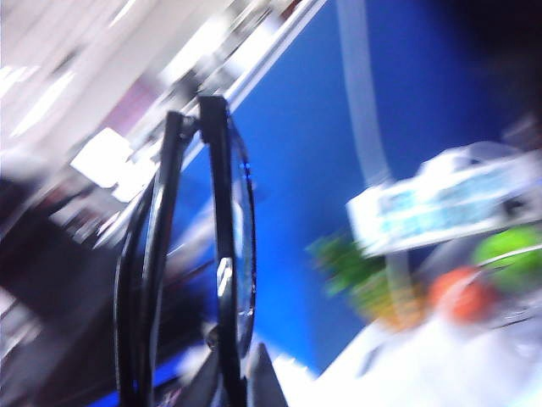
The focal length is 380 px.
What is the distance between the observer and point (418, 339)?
618mm

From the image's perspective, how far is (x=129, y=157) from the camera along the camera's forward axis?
4.015 meters

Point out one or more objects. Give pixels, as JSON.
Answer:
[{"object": "temples", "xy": [154, 280]}, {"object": "glasses", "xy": [221, 221]}]

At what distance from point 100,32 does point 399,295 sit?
4752 mm

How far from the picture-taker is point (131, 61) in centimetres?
446.5

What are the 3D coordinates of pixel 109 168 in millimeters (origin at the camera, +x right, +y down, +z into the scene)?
(-1698, -347, 3949)

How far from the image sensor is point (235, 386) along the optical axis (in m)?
0.084

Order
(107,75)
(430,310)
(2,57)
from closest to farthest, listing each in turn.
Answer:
1. (430,310)
2. (2,57)
3. (107,75)

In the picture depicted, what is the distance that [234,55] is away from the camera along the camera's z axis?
159.92 inches

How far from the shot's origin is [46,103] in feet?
14.398

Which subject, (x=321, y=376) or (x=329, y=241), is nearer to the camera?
(x=329, y=241)

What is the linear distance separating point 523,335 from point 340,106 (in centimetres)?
39.6

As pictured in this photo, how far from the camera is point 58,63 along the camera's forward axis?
4.246m

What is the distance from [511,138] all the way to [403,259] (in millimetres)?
277

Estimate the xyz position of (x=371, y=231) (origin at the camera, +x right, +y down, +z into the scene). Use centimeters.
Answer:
(14.8, 4.5, 59.7)

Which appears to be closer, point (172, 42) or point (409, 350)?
point (409, 350)

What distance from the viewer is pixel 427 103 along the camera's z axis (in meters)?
0.619

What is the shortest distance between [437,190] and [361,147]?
0.133 m
